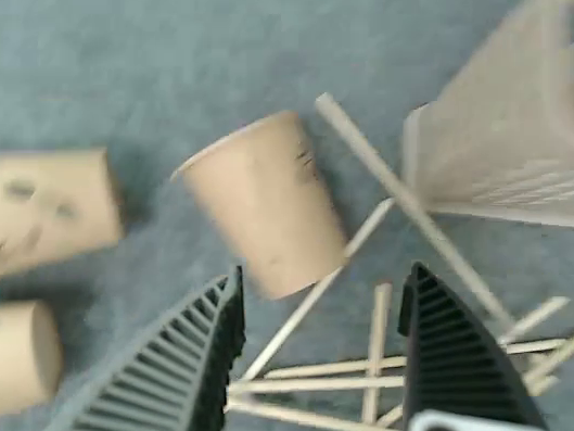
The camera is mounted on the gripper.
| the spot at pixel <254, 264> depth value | 27.1cm |
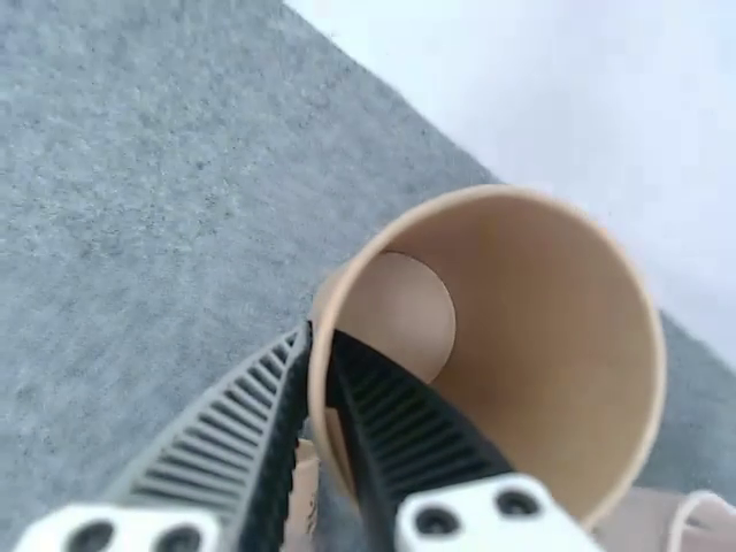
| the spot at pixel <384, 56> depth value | 33.4cm |
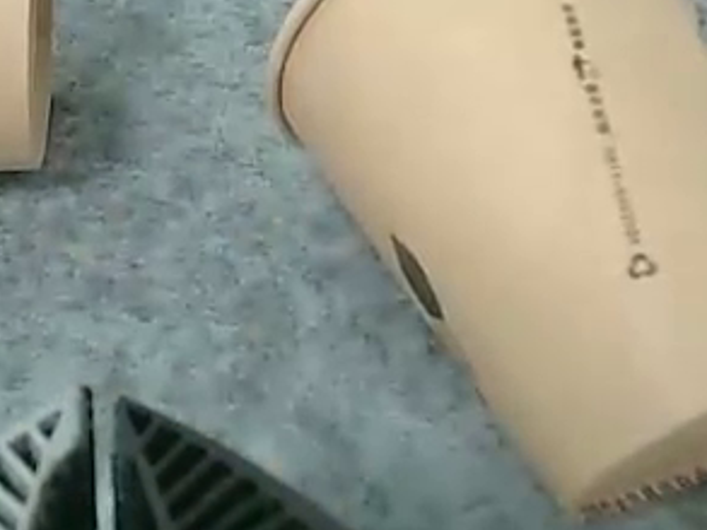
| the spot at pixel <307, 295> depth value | 21.2cm |
